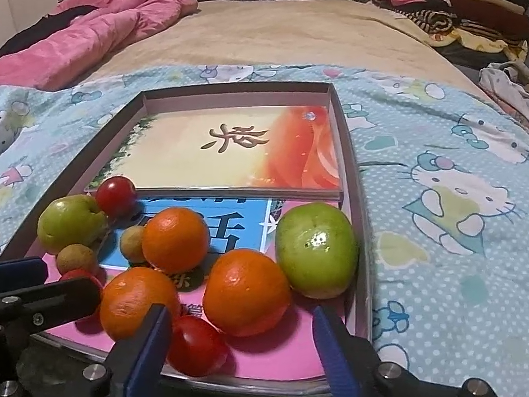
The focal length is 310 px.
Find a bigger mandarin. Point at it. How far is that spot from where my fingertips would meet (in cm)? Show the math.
Where the fingertips would meet: at (247, 314), depth: about 12.9 cm
Bigger mandarin: at (246, 296), depth: about 12.9 cm
Ahead = object depth - fingertip depth = 12.9 - 12.9 = 0.0 cm
Right of the fingertips: about 0.0 cm
Down from the fingertips: about -0.8 cm
Straight-line distance = sqrt(ahead^2 + right^2 + down^2) = sqrt(0.0^2 + 0.0^2 + (-0.8)^2) = 0.8 cm
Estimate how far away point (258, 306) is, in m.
0.13
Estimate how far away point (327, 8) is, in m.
0.95
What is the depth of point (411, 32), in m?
0.68
